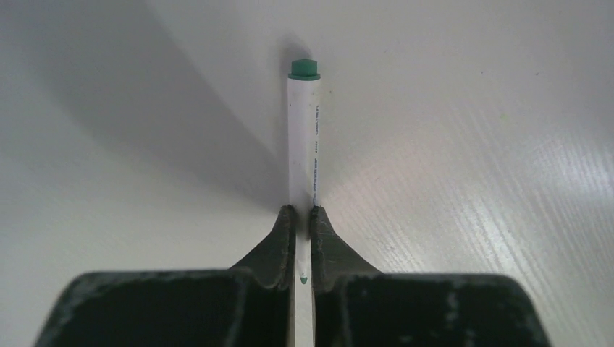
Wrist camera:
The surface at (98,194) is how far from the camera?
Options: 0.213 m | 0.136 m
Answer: 0.136 m
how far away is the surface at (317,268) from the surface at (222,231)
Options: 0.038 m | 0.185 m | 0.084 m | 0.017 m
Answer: 0.084 m
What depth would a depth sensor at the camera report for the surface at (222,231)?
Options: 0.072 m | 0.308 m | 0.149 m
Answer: 0.149 m
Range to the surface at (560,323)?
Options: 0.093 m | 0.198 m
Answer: 0.198 m
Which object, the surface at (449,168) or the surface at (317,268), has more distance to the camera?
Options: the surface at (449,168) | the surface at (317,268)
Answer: the surface at (449,168)
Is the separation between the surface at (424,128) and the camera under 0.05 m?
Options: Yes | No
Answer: No
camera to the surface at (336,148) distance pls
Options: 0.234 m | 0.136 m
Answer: 0.136 m
